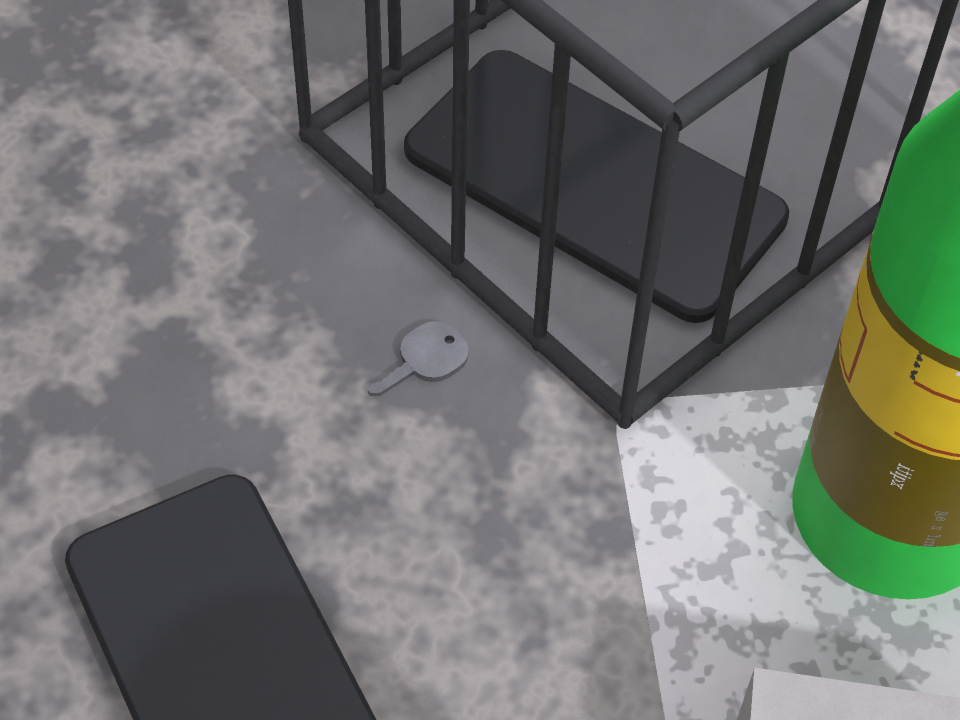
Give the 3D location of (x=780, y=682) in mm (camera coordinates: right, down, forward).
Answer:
(97, 104, 595)

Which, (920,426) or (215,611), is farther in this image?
(215,611)

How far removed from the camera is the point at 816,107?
800 millimetres

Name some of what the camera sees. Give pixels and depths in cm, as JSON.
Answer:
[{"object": "phone", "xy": [596, 183], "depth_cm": 76.3}]

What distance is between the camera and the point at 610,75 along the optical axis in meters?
0.570

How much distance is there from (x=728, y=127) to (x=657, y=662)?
25.4 cm

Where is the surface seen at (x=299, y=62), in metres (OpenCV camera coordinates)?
(-0.073, -0.120, 0.742)

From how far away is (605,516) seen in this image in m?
0.684

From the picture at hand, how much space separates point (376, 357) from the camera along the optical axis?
0.722m

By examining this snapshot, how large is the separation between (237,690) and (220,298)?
0.569 ft

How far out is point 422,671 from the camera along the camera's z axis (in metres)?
0.648

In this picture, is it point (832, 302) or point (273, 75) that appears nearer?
point (832, 302)

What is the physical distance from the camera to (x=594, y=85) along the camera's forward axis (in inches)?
31.68

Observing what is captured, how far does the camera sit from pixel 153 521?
2.198ft

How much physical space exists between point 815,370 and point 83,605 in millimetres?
293

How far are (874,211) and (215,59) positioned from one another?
291mm

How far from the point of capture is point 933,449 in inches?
23.03

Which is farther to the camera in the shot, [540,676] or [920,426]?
[540,676]
